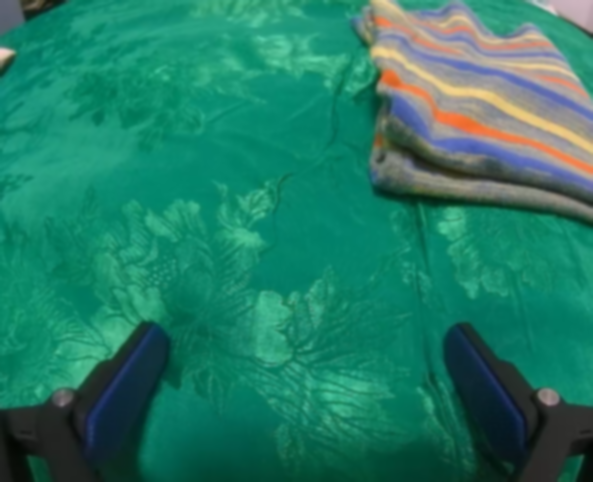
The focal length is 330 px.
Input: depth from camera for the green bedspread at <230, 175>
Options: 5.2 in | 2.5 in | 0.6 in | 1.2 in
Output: 5.2 in
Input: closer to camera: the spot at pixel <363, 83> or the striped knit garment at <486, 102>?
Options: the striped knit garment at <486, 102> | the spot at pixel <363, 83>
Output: the striped knit garment at <486, 102>
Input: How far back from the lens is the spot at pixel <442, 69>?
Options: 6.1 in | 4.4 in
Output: 6.1 in
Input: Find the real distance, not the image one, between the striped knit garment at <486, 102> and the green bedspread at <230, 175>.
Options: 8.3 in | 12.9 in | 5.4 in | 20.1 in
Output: 5.4 in
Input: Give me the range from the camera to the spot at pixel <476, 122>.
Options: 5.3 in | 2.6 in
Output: 5.3 in
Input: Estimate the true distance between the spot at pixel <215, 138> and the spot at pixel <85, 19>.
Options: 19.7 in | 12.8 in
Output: 19.7 in
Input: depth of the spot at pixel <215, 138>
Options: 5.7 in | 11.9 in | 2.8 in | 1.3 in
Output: 5.7 in
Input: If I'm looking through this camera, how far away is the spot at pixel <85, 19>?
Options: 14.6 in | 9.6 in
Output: 14.6 in
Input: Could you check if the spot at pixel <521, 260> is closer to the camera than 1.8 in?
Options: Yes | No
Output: No
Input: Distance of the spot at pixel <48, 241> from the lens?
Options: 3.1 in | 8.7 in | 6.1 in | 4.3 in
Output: 4.3 in
